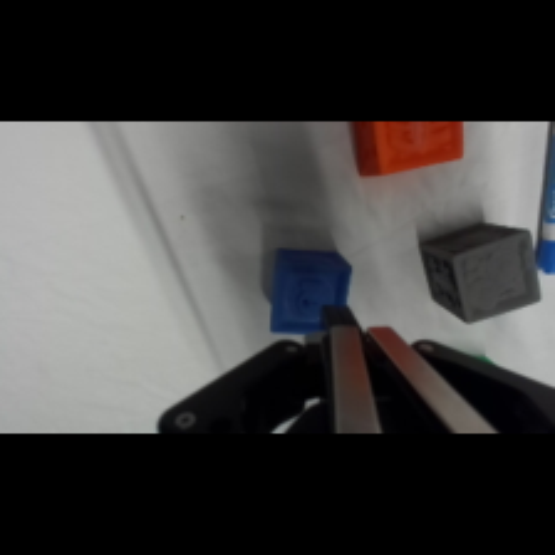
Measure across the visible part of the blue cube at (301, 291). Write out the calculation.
True size ≈ 5.6 cm
Opposite edges: (271, 290), (348, 294)
Size in the image = √((348 − 271)² + (294 − 290)²) = 77 px
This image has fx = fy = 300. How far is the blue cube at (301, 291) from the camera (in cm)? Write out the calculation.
Depth = focal length × true size ÷ size in the image = 300 × 5.6 ÷ 77 = 21.8 cm
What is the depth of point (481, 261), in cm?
21.2
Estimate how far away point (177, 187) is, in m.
0.245
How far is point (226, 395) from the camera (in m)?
0.088
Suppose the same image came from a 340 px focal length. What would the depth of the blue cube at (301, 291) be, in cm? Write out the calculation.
Depth = focal length × true size ÷ size in the image = 340 × 5.6 ÷ 77 = 24.7 cm
